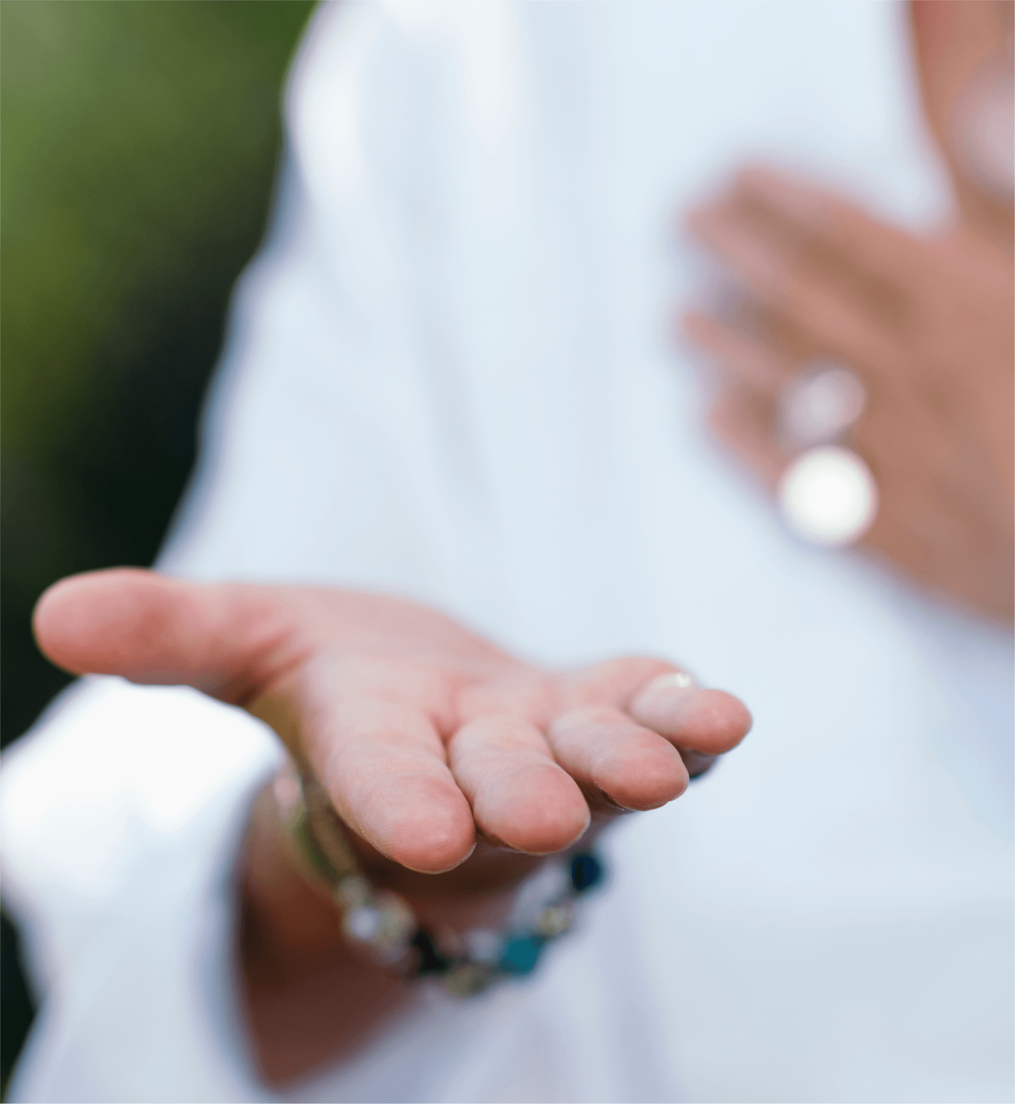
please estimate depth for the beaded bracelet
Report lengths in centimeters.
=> 27.7 centimeters
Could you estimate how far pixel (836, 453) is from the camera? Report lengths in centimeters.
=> 36.7 centimeters
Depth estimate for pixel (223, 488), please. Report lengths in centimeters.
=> 33.6 centimeters
